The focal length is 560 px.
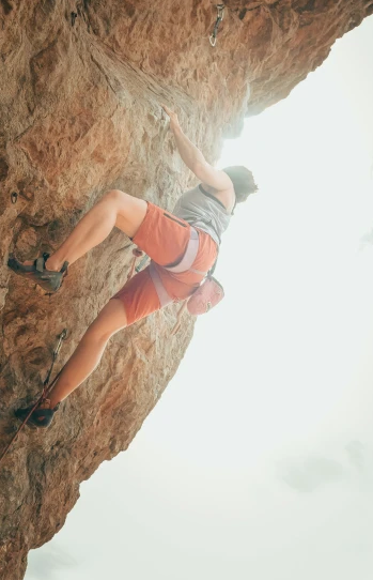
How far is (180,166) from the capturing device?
4.83m

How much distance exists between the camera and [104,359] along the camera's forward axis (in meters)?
4.85

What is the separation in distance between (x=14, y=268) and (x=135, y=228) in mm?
817

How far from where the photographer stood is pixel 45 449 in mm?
4385

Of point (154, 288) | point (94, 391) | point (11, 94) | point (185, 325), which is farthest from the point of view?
point (185, 325)

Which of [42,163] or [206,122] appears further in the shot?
[206,122]

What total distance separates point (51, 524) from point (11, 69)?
142 inches

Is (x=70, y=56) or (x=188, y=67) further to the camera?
(x=188, y=67)

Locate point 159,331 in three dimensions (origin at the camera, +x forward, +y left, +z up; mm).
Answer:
(5410, 259, -394)

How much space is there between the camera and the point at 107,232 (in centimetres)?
313

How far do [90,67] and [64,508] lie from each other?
3592 millimetres

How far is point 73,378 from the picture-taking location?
3734 mm

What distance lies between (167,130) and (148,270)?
1117 millimetres

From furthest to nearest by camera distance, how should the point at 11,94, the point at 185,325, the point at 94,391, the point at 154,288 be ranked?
the point at 185,325 > the point at 94,391 > the point at 154,288 > the point at 11,94

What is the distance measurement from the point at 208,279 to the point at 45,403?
4.66ft

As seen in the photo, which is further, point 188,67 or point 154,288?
point 188,67

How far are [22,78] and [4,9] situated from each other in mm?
383

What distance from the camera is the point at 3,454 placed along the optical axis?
3660mm

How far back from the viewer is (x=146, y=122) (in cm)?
394

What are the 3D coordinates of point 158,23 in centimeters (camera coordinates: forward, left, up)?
(434, 22, 210)

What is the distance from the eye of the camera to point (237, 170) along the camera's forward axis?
442 centimetres

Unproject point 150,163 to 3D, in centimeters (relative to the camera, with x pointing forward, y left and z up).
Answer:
(417, 27, 95)

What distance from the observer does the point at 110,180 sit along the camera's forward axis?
3860 millimetres
